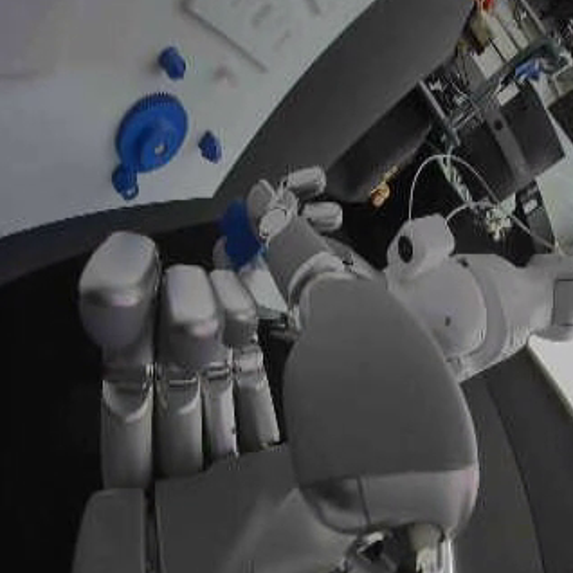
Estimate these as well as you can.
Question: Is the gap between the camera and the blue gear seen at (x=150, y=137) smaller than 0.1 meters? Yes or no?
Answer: No

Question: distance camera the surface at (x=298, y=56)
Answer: 21.0 centimeters

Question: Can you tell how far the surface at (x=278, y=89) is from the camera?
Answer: 24.0 centimeters

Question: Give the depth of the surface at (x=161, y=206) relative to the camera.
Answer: 27.5 centimeters

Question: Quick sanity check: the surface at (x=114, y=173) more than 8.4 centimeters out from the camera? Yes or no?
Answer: Yes

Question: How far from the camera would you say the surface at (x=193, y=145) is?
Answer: 22.5 centimeters

